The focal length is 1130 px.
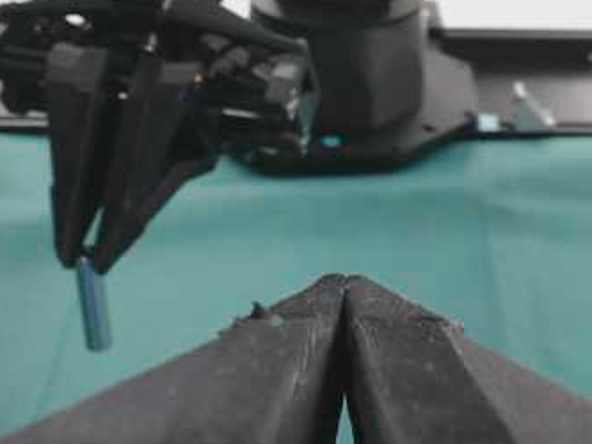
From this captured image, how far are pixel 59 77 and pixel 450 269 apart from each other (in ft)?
0.913

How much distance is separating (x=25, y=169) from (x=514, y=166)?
0.293m

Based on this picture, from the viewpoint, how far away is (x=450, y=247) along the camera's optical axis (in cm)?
61.7

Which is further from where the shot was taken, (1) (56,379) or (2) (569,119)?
(2) (569,119)

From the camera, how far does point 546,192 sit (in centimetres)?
65.6

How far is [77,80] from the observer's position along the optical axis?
38.4 cm

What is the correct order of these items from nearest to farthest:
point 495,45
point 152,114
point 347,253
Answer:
1. point 152,114
2. point 347,253
3. point 495,45

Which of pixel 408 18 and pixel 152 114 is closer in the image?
pixel 152 114

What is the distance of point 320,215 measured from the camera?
64.6cm

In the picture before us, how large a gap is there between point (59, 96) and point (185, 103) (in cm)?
4.6

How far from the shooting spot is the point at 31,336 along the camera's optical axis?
55.6cm

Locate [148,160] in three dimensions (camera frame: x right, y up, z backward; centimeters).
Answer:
(-5.1, 2.1, -39.1)

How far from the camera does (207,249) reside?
621 mm

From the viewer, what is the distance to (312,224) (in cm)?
64.0

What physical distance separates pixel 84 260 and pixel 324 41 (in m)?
0.325

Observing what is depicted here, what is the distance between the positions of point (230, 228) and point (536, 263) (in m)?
0.170

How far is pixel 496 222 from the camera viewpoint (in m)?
0.633

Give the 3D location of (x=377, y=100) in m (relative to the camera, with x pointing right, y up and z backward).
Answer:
(0.050, 0.074, -0.691)

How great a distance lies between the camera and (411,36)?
0.703 meters

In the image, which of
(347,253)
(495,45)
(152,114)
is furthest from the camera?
(495,45)

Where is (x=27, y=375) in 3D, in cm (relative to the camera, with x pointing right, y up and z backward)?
(-12.6, -7.2, -53.3)

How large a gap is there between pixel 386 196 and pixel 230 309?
0.433 ft
